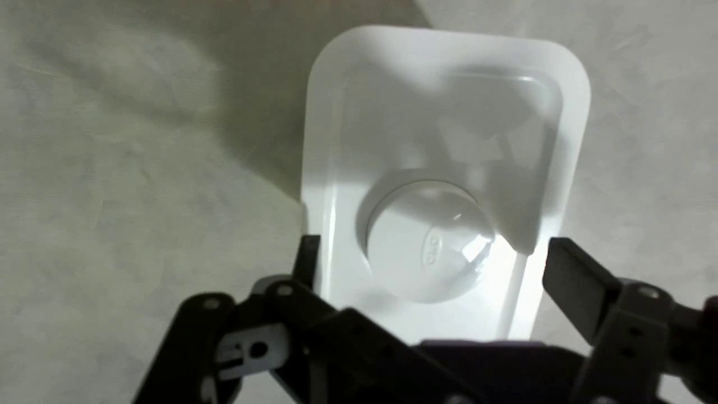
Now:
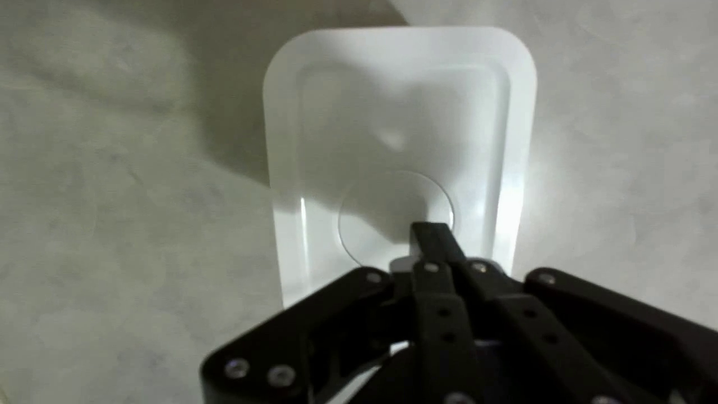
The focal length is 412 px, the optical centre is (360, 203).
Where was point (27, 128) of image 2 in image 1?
[44, 115]
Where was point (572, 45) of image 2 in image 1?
[595, 96]
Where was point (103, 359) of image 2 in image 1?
[83, 360]
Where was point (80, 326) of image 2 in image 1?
[64, 322]
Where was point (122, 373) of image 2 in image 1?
[100, 377]
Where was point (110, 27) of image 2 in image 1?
[145, 26]
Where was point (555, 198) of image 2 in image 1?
hidden
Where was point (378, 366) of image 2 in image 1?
on the gripper
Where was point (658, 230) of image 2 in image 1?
hidden
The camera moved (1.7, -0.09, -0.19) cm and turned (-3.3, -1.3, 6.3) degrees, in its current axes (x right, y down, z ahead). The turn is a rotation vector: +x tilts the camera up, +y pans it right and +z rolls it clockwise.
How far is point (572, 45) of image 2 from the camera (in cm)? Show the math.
In image 1: (595, 96)
Lens distortion: small
With the camera's turn undone = (595, 96) rotated by (3.3, 1.3, -6.3) degrees = (597, 42)
Disparity in x = 597 - 572 = 25 px
Pixels from centre = 597 - 360 = 237 px
Depth = (focal length * move right - pixels from centre * move ahead) / disparity = (412 * 1.7 - 237 * (-0.19)) / 25 = (700.4 - (-45.03)) / 25 = 745.43 / 25 = 29.8 cm
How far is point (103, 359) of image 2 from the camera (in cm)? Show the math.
In image 1: (83, 360)
Lens distortion: small
With the camera's turn undone = (83, 360) rotated by (3.3, 1.3, -6.3) degrees = (119, 359)
Disparity in x = 119 - 103 = 16 px
Pixels from centre = 119 - 360 = -241 px
Depth = (focal length * move right - pixels from centre * move ahead) / disparity = (412 * 1.7 - (-241) * (-0.19)) / 16 = (700.4 - 45.79) / 16 = 654.61 / 16 = 40.9 cm
